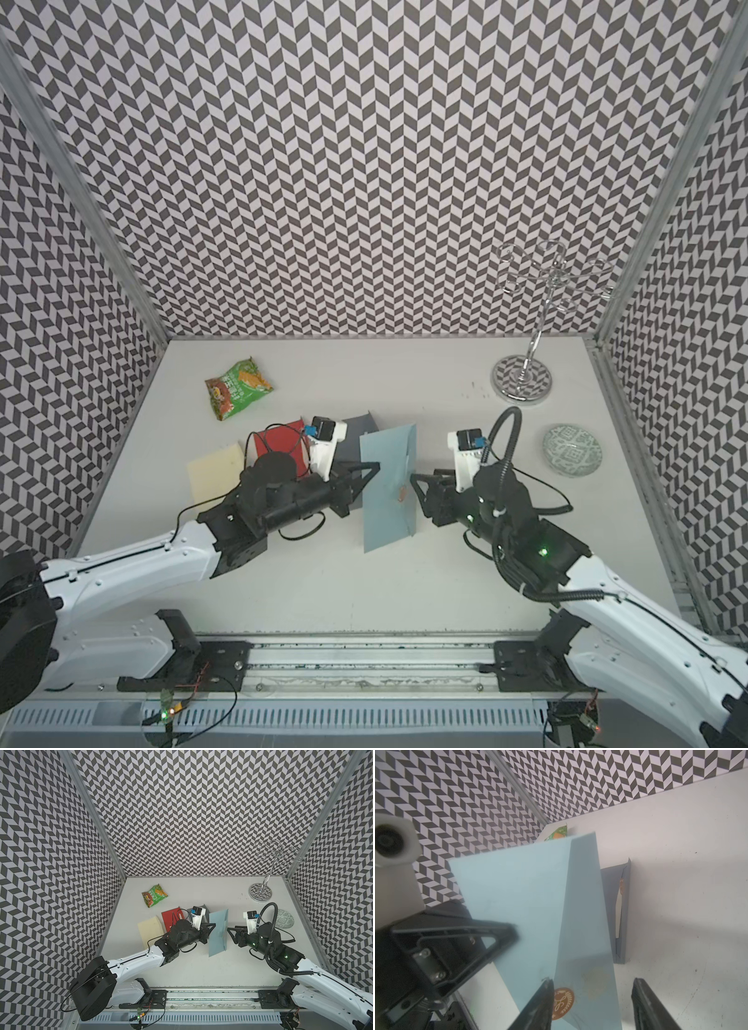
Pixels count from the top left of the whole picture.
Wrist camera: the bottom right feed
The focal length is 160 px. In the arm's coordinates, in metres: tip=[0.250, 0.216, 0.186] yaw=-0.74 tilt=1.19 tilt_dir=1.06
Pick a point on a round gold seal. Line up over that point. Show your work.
Round gold seal: pixel (563, 1001)
Spot straight below the gripper: (647, 1010)
Error right in the picture ≈ -0.033 m
Error up in the picture ≈ -0.004 m
Picture right, in the arm's axes = (cos(yaw), sin(yaw)) = (cos(-0.74), sin(-0.74)) = (0.738, -0.674)
Picture up, in the arm's axes = (-sin(yaw), cos(yaw)) = (0.674, 0.738)
Move = error right × picture right + error up × picture up = -0.033 × (0.738, -0.674) + (-0.004) × (0.674, 0.738) = (-0.027, 0.019) m
Target = tip + move = (0.250, 0.216) + (-0.027, 0.019) = (0.223, 0.235) m
Length of the move = √((-0.027)² + 0.019²) = 0.033 m
Lined up to begin with (within 0.02 m)? 0.033 ≥ 0.02, so no
